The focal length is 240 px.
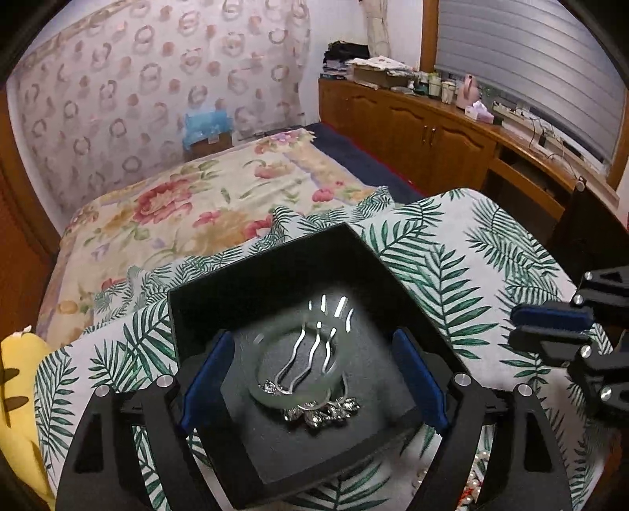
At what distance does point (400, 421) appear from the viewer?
12.7 cm

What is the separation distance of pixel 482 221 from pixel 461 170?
1.056m

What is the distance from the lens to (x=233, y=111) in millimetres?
1493

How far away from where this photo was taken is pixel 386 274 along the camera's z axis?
14.1 centimetres

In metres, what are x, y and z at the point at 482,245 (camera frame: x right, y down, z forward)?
(0.198, -0.026, 0.233)

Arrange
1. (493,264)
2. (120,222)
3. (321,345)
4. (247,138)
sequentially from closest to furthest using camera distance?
(321,345)
(493,264)
(120,222)
(247,138)

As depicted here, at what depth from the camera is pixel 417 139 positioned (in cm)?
118.5

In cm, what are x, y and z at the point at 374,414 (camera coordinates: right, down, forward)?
(3.9, 9.6, 13.3)

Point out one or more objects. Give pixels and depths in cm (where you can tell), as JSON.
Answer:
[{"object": "black box", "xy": [256, 283], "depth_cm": 15.9}, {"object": "yellow plush toy", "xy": [20, 393]}, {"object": "floral bed", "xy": [197, 205], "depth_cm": 77.1}, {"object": "silver wavy hairpin", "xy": [311, 353], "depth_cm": 16.3}, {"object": "pale green bangle", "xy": [271, 397]}]

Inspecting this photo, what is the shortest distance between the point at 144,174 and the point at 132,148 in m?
0.242

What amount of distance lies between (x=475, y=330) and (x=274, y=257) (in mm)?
175

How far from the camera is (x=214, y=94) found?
1335 mm

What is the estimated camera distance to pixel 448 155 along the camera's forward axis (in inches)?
41.69

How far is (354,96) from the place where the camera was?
1.426 metres

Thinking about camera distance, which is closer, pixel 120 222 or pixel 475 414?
pixel 475 414

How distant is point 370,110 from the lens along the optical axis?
4.490 feet

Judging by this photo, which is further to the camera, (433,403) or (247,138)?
(247,138)

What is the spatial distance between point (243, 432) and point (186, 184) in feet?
3.278
